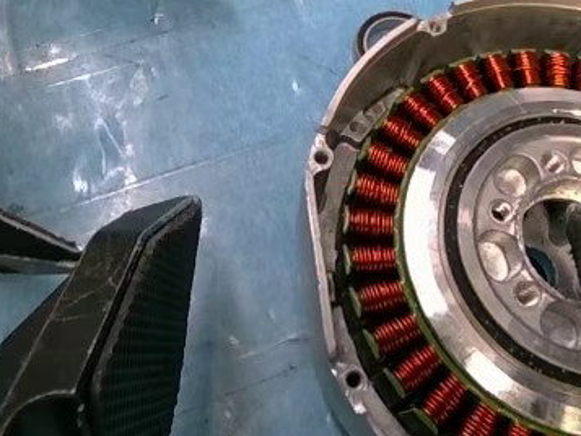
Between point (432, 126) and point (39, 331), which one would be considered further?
point (432, 126)

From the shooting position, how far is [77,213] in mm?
131

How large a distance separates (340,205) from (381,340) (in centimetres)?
2.3

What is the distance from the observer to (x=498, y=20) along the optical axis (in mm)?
118

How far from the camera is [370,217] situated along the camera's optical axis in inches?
4.29

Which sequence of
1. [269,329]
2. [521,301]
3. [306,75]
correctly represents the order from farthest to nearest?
[306,75] → [269,329] → [521,301]

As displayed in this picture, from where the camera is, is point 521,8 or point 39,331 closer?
point 39,331

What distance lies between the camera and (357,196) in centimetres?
11.0

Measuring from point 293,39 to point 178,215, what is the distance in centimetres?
7.1

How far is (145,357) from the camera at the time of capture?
0.251 feet

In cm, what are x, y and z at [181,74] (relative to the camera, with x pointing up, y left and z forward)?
(3.2, 2.4, 14.4)

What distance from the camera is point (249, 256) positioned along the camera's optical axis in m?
0.131

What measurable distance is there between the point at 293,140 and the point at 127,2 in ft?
0.172

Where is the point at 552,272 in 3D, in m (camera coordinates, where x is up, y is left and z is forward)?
(-0.009, -0.044, 0.109)

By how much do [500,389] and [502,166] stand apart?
36mm

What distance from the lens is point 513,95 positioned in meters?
0.114

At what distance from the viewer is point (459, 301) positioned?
101 millimetres

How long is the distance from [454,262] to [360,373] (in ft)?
0.075

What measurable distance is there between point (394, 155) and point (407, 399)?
4.0cm

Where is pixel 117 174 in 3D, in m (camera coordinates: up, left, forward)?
(0.009, 0.036, 0.134)

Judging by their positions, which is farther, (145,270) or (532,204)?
(532,204)

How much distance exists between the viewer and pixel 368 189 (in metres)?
0.110

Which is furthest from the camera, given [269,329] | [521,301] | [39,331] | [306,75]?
[306,75]
